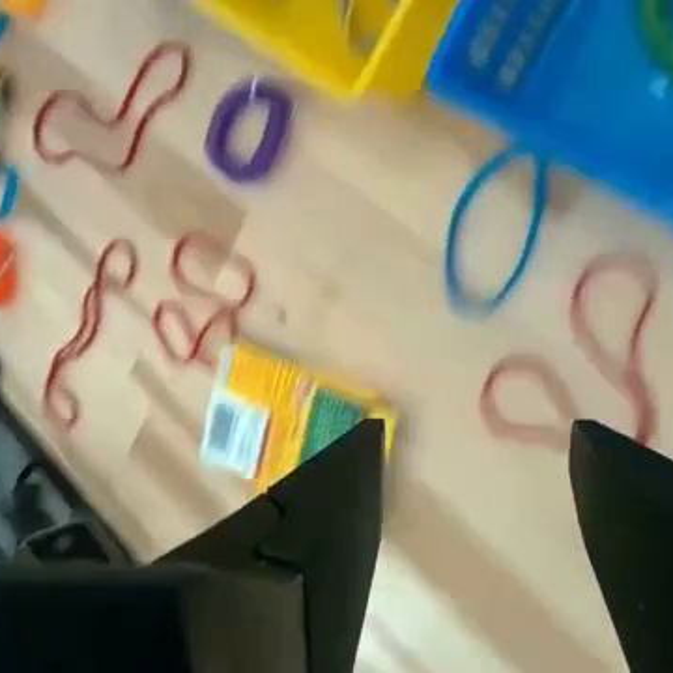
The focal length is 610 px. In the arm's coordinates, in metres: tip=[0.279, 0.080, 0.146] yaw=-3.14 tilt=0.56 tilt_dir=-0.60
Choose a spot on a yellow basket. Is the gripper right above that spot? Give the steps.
Yellow basket: pixel (305, 30)
Going straight down, the gripper lands at: (623, 366)
Offset right in the image ≈ -0.149 m
Offset up in the image ≈ 0.158 m
Image right, in the arm's axes = (cos(yaw), sin(yaw)) = (cos(-3.14), sin(-3.14)) = (-1.000, -0.002)
Image up, in the arm's axes = (-sin(yaw), cos(yaw)) = (0.002, -1.000)
Move = offset right × image right + offset up × image up = -0.149 × (-1.000, -0.002) + 0.158 × (0.002, -1.000) = (0.149, -0.158) m
Goal = tip + move = (0.279, 0.080) + (0.149, -0.158) = (0.428, -0.078) m
Length of the move = √(0.149² + (-0.158)²) = 0.217 m
Lined up (within 0.02 m)? 0.217 ≥ 0.02, so no
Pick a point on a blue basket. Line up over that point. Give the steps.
Blue basket: pixel (543, 62)
Going straight down, the gripper lands at: (623, 366)
Offset right in the image ≈ -0.034 m
Offset up in the image ≈ 0.126 m
Image right, in the arm's axes = (cos(yaw), sin(yaw)) = (cos(-3.14), sin(-3.14)) = (-1.000, -0.002)
Image up, in the arm's axes = (-sin(yaw), cos(yaw)) = (0.002, -1.000)
Move = offset right × image right + offset up × image up = -0.034 × (-1.000, -0.002) + 0.126 × (0.002, -1.000) = (0.034, -0.126) m
Goal = tip + move = (0.279, 0.080) + (0.034, -0.126) = (0.313, -0.046) m
Length of the move = √(0.034² + (-0.126)²) = 0.131 m
Lined up already (within 0.02 m)? 0.131 ≥ 0.02, so no
